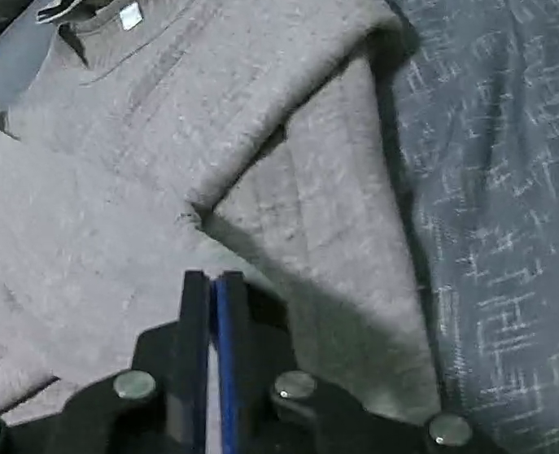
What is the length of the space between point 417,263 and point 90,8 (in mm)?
461

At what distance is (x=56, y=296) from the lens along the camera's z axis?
29.0 cm

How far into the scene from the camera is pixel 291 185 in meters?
0.228

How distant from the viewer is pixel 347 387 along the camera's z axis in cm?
16.9

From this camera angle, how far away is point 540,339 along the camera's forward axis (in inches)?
5.85

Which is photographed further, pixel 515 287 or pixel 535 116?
pixel 535 116

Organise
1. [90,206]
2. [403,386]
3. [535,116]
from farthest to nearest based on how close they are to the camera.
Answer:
[90,206] → [535,116] → [403,386]

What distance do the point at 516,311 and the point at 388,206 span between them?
0.066 m

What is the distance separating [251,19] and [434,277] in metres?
0.214

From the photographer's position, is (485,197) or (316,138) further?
(316,138)

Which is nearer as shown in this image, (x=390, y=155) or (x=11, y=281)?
(x=390, y=155)

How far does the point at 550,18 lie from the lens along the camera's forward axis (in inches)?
7.76

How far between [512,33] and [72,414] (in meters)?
0.232

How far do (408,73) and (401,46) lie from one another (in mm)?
20

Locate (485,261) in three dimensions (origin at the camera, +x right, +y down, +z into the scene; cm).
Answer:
(7.8, 1.5, 17.7)

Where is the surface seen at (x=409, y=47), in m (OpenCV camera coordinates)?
(0.071, -0.091, 0.244)

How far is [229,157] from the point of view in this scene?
246 millimetres

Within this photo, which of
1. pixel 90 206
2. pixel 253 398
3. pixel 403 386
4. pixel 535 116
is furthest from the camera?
pixel 90 206

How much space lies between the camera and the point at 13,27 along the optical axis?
0.813 m

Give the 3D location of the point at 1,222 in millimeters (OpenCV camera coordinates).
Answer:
(-226, 2, 364)

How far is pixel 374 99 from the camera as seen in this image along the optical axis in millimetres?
225

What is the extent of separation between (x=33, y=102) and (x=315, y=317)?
0.439 metres

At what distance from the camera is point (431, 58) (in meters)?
0.234
